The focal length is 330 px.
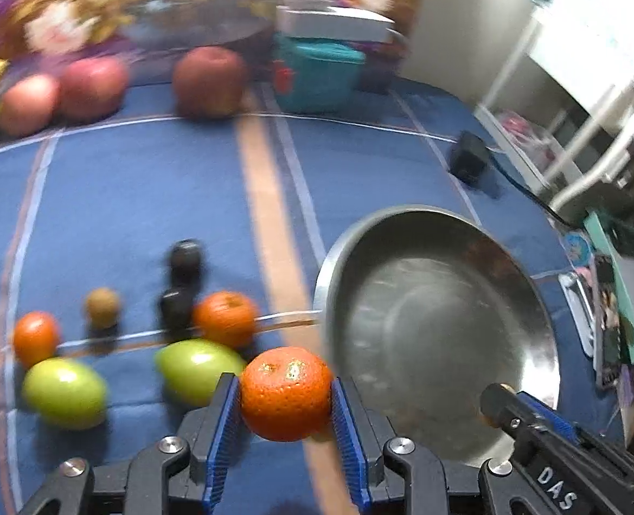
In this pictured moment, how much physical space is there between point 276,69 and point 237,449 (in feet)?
1.237

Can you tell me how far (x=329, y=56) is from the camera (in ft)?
0.986

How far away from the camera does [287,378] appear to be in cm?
11.6

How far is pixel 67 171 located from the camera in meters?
0.232

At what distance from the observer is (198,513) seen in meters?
0.056

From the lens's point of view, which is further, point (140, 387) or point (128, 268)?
point (128, 268)

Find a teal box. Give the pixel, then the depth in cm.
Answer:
(320, 73), 31.7 cm

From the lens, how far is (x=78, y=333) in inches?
6.73

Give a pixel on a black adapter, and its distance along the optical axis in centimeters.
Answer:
(469, 165), 36.2 centimeters

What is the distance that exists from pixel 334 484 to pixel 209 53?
376 mm

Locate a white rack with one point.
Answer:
(602, 92)

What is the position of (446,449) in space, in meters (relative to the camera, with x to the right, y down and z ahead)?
(0.099, 0.136, 0.200)

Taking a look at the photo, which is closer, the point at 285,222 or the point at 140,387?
the point at 140,387

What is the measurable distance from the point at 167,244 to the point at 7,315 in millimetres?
137

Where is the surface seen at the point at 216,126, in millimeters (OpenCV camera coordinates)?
(-97, -134, 306)

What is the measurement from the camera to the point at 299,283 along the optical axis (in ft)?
0.775

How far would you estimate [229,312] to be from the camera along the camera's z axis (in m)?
0.183

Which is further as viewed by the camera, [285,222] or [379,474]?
[285,222]

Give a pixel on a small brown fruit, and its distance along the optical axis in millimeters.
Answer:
(103, 307), 167 millimeters

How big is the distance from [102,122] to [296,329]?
29.0 centimetres

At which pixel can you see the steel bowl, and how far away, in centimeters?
[520,293], 27.7 centimeters

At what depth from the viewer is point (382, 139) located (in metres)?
0.373

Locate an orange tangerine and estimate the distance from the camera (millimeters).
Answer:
[286,390], 113 millimeters
